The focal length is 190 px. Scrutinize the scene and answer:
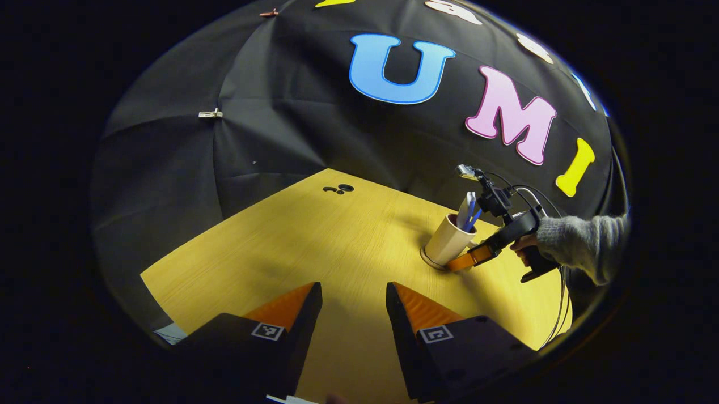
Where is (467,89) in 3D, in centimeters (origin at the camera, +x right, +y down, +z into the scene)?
(33.3, -39.6, 38.2)

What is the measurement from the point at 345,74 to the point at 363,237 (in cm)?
56.5

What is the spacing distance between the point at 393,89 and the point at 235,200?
2.352 feet

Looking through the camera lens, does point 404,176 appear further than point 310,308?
Yes

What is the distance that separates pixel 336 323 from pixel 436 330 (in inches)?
6.78

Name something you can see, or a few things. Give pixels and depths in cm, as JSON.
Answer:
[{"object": "white toothpaste tube", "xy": [464, 209], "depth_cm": 30.4}, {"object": "yellow wooden desktop", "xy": [313, 246], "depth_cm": 31.5}, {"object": "cream cup", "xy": [447, 241], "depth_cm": 31.9}, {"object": "round wooden coaster", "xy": [427, 262], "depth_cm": 34.2}]

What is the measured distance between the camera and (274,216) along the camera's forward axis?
0.361 metres

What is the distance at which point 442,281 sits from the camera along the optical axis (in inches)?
11.73

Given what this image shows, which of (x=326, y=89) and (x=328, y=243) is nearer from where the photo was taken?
(x=328, y=243)

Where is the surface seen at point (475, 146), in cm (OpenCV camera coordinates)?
(37.8, -20.8, 48.0)

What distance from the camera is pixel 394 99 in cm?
46.6

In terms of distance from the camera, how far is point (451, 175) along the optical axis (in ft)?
1.876

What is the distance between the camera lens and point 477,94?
37.8 cm

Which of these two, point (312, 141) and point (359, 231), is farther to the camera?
point (312, 141)

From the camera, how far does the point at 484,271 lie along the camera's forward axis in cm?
34.8

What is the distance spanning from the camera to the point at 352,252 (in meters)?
0.328

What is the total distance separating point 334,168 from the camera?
715mm

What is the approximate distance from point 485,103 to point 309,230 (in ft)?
2.119
